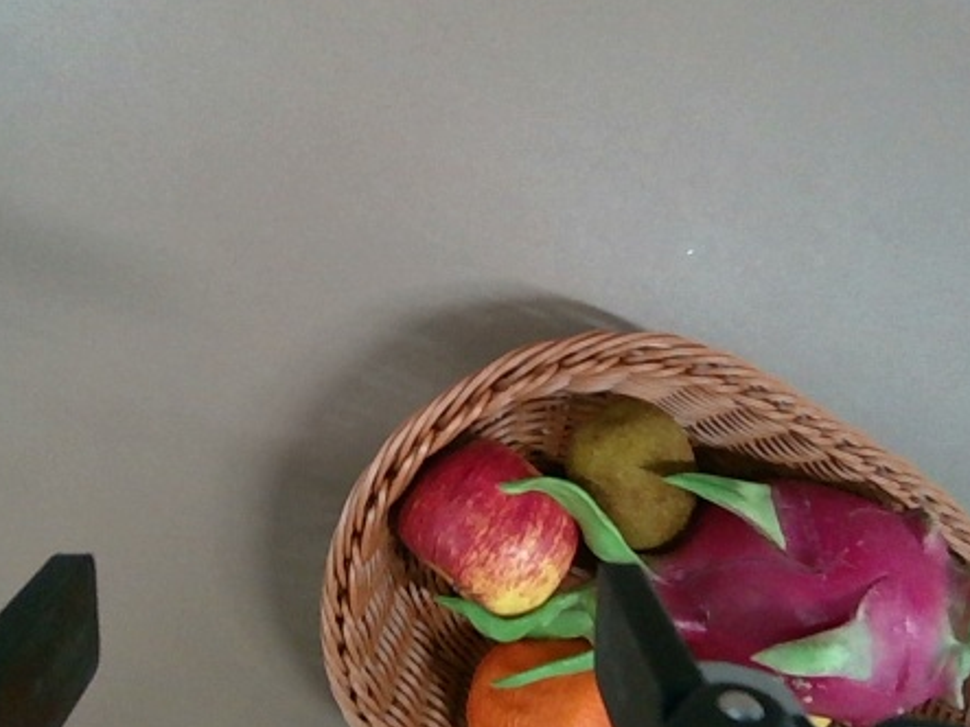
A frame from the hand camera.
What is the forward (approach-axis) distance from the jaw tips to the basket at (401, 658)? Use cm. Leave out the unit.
21.4
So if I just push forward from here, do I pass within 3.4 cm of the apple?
No.
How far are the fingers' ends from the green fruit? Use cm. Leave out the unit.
22.6
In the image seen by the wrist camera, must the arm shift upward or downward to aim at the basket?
down
